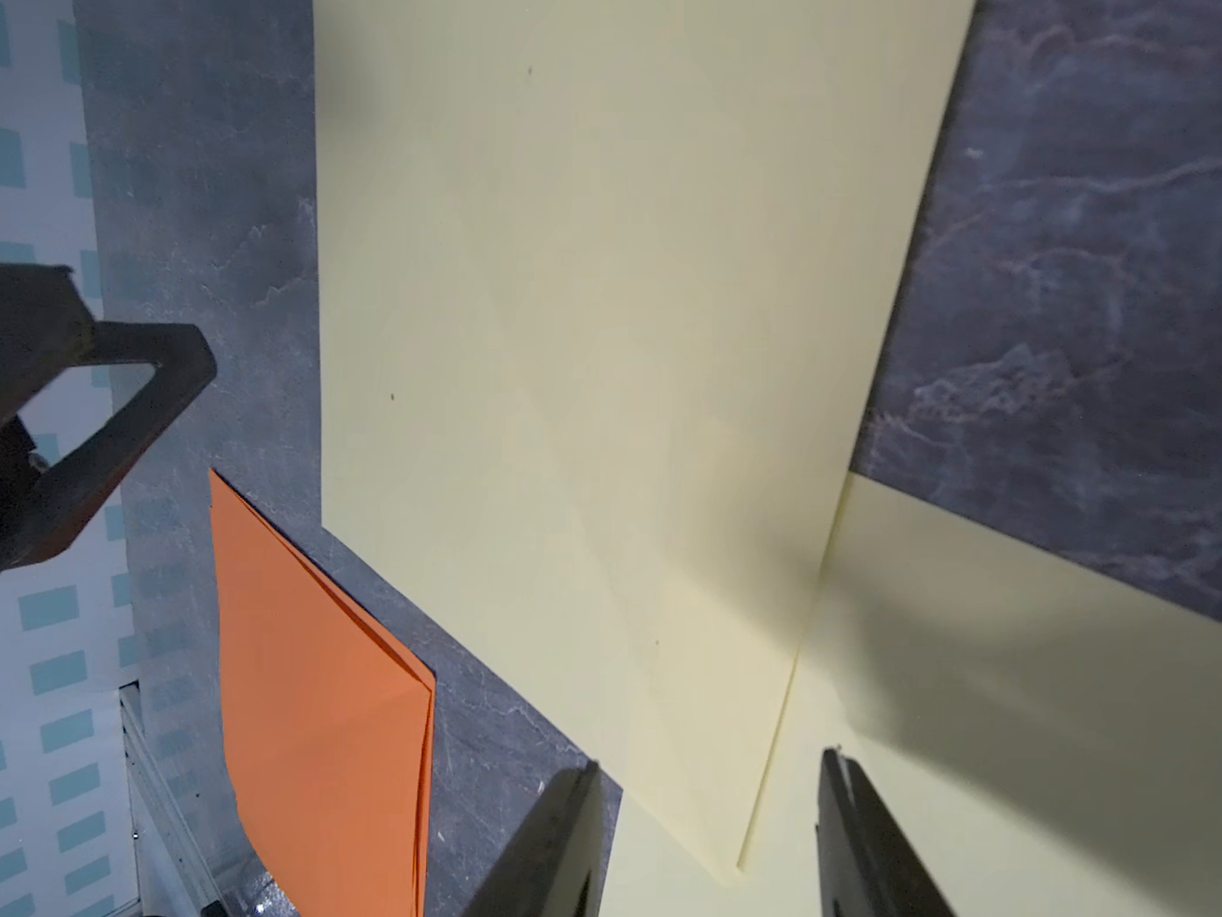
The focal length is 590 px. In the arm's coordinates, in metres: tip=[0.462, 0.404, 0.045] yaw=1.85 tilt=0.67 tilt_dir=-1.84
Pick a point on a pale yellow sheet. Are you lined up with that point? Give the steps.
Pale yellow sheet: at (627, 160)
Going straight down, the gripper lands at: (781, 736)
Error right in the image ≈ -0.034 m
Error up in the image ≈ 0.106 m
Image right, in the arm's axes = (cos(yaw), sin(yaw)) = (cos(1.85), sin(1.85)) = (-0.276, 0.961)
Image up, in the arm's axes = (-sin(yaw), cos(yaw)) = (-0.961, -0.276)
Move = error right × image right + error up × image up = -0.034 × (-0.276, 0.961) + 0.106 × (-0.961, -0.276) = (-0.092, -0.062) m
New position = tip + move = (0.462, 0.404) + (-0.092, -0.062) = (0.370, 0.342) m
Length of the move = √((-0.092)² + (-0.062)²) = 0.111 m
Lined up (within 0.02 m)? 0.111 ≥ 0.02, so no
